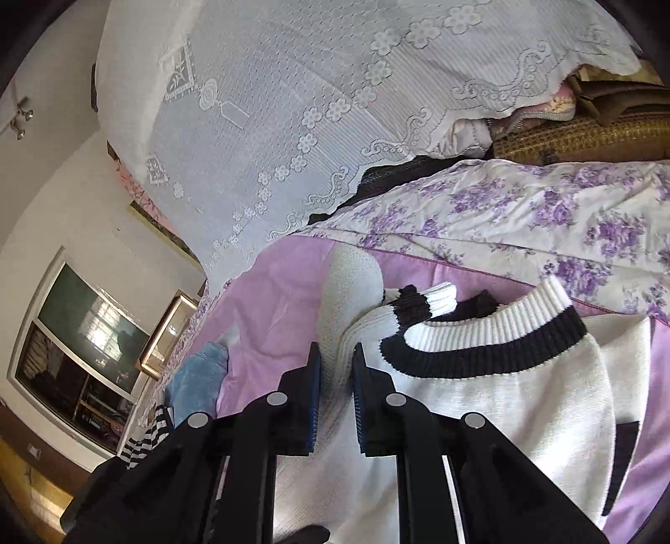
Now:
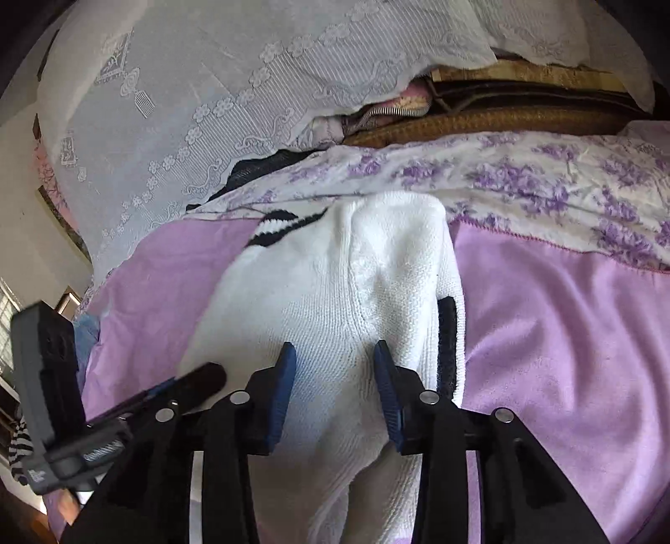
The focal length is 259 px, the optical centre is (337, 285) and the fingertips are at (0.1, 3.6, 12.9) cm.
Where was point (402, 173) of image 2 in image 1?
[599, 233]
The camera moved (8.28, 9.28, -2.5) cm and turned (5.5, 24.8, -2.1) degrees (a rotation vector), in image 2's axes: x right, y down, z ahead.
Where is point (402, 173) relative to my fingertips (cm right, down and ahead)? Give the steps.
In image 1: (599, 233)
Lens distortion: noticeable, but triangulation still works here
Without the rotation = (599, 233) rotated by (-5.5, -24.8, 2.1) degrees = (433, 274)
Shift in y = 274 - 173 = 101 px
Pixels from centre = 274 - 285 = -11 px
Depth = (focal length * move down - pixels from centre * move ahead) / shift = (259 * 9.28 - (-11) * (-2.5)) / 101 = (2403.52 - 27.5) / 101 = 2376.02 / 101 = 23.5 cm
Right of the camera ≈ 6.5 cm
Down from the camera ≈ -11.2 cm
Offset = (right, down, depth) - fingertips = (6.5, -11.2, 23.5) - (0.1, 3.6, 12.9) = (6.4, -14.8, 10.6) cm
Between the fingers? no
